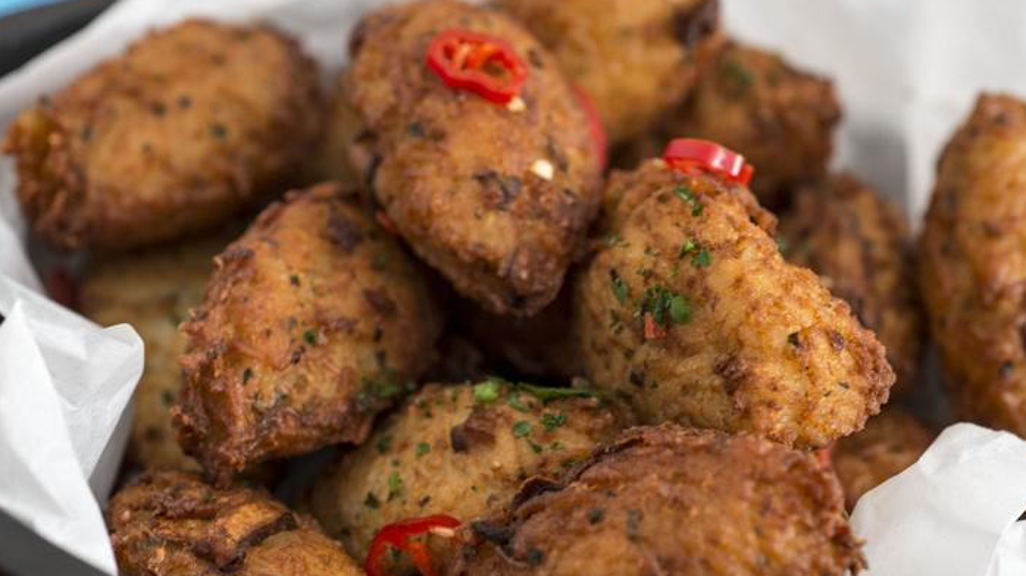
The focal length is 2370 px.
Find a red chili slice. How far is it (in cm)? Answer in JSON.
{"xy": [478, 63], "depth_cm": 33.1}
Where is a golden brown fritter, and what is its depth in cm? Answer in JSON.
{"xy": [650, 570], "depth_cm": 26.1}
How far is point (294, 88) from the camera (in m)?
0.363
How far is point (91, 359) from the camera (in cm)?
31.2
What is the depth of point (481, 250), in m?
0.312
